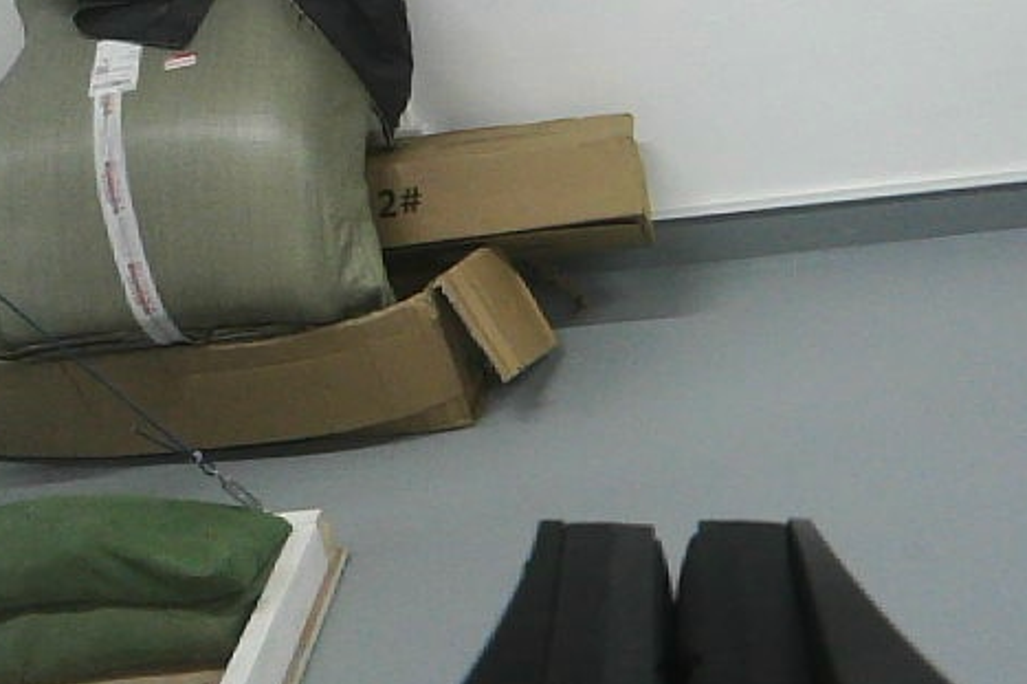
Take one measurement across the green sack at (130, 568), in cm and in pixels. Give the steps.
Real size ≈ 21.4 cm
Edges: (130, 498), (130, 671)
Apparent size = 671 - 498 = 173 px
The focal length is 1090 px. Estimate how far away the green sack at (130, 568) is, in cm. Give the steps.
Distance = focal length * real size / apparent size = 1090 * 21.4 / 173 = 134.8 cm
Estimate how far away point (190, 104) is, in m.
1.66
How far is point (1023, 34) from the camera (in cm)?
207.7
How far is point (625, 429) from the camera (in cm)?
178.0
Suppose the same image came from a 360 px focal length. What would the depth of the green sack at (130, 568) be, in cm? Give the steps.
Distance = focal length * real size / apparent size = 360 * 21.4 / 173 = 44.5 cm
